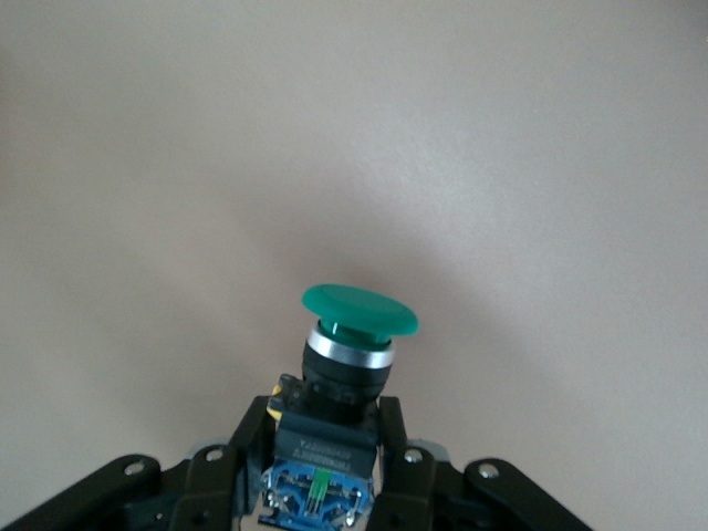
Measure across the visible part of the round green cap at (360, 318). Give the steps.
True size ≈ 3.7 cm
Endpoints: (302, 302), (413, 333)
Size in pixels = √((413 - 302)² + (333 - 302)²) = 115 px
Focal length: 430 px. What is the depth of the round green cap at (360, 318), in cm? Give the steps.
Distance = focal length · true size / size in pixels = 430 · 3.7 / 115 = 13.8 cm
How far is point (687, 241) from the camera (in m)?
0.311
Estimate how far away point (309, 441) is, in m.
0.130
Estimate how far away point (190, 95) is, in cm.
34.7
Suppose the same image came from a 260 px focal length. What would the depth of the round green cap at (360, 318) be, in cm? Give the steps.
Distance = focal length · true size / size in pixels = 260 · 3.7 / 115 = 8.4 cm
